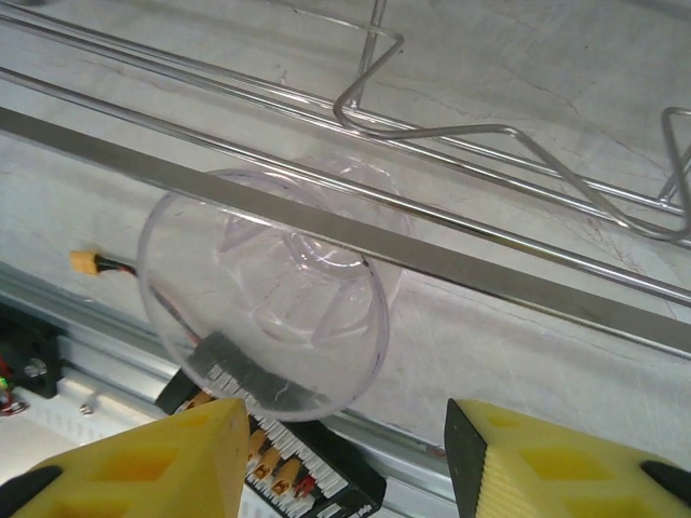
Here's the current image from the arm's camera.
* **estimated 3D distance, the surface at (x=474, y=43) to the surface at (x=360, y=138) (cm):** 5.8
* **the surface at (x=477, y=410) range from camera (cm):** 8.1
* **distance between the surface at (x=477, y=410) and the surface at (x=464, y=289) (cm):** 12.2
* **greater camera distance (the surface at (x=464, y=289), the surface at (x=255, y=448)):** surface at (x=255, y=448)
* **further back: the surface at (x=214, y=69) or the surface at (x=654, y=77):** surface at (x=214, y=69)
